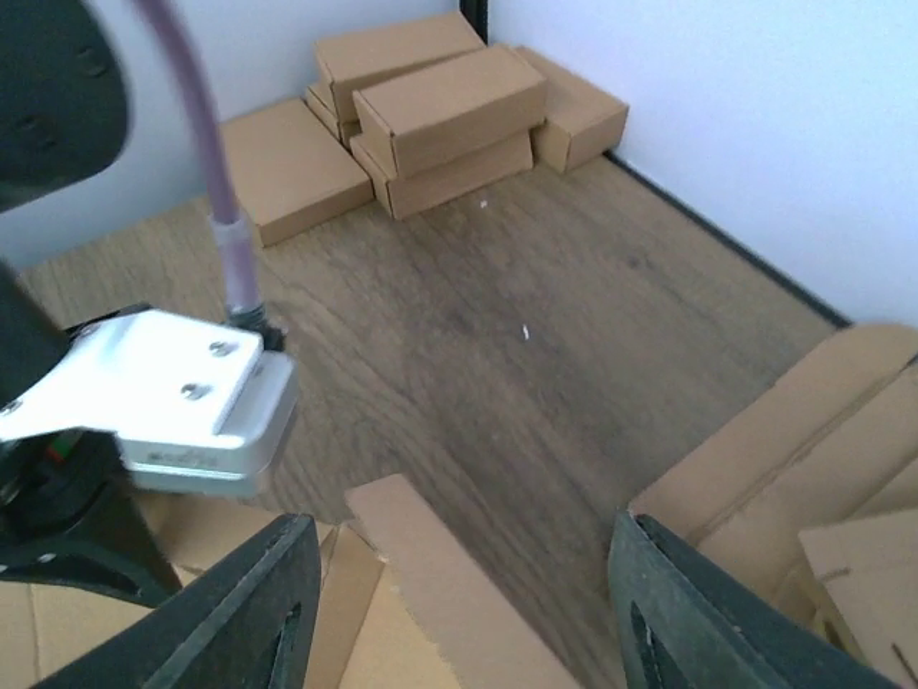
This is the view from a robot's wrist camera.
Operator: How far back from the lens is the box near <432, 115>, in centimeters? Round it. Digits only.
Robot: 56
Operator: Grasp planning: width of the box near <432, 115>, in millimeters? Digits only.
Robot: 105
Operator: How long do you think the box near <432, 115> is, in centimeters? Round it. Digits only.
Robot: 20
